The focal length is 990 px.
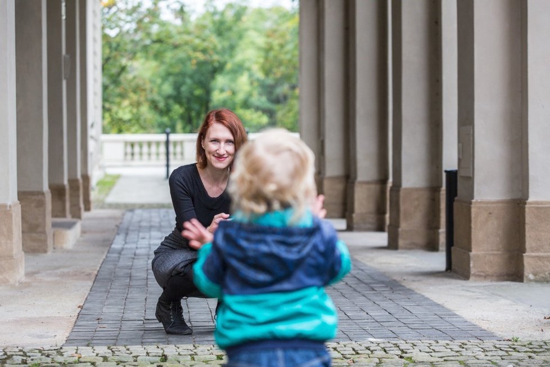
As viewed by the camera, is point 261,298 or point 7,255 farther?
point 7,255

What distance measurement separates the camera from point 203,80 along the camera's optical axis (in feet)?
197

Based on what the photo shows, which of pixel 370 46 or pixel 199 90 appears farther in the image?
pixel 199 90

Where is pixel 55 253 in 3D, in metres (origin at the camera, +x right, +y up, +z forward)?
(-2.71, -0.87, 12.23)

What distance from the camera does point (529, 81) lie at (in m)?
9.35

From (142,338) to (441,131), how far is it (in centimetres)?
700

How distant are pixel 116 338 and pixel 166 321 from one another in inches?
13.9

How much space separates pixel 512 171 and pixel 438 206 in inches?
123

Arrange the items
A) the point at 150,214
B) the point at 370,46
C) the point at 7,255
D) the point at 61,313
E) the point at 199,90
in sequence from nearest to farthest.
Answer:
1. the point at 61,313
2. the point at 7,255
3. the point at 370,46
4. the point at 150,214
5. the point at 199,90

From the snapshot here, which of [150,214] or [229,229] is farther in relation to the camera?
[150,214]

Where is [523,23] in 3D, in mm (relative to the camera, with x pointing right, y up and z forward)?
(2383, 1535, 9484)

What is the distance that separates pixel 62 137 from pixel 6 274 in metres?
6.74

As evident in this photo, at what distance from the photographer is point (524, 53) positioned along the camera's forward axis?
9438 millimetres

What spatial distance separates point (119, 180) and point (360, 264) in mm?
20215

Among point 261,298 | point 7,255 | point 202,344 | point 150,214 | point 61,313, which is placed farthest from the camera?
point 150,214

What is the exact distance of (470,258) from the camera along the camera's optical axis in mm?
9555

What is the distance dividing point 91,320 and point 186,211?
1.97 meters

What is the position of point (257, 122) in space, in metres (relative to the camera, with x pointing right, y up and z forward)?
(-1.12, 3.99, 64.56)

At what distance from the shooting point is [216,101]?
6091cm

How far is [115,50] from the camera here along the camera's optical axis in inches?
1672

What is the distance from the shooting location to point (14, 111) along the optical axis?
32.0 ft

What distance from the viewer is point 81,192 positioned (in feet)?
59.9

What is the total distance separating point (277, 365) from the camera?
3.18m
